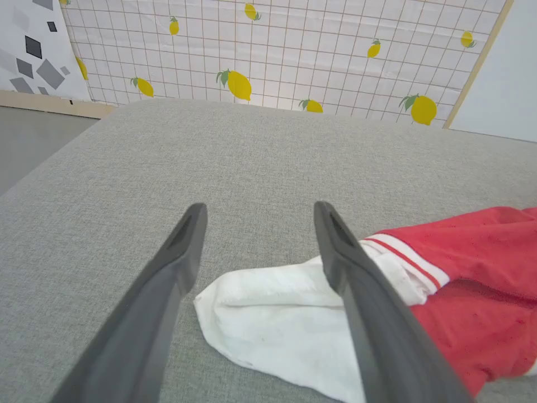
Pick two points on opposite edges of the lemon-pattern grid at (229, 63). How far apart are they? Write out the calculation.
Real size ≈ 122.6 cm
Edge pixels: (80, 63), (475, 63)
Size in the image = 475 − 80 = 395 px
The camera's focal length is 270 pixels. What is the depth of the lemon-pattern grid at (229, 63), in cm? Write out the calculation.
Distance = focal length × real size / size in the image = 270 × 122.6 / 395 = 83.8 cm
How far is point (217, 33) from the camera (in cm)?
79.3
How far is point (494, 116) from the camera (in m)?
0.980
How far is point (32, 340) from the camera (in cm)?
15.3
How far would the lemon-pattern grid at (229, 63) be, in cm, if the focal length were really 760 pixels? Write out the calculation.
Distance = focal length × real size / size in the image = 760 × 122.6 / 395 = 235.9 cm
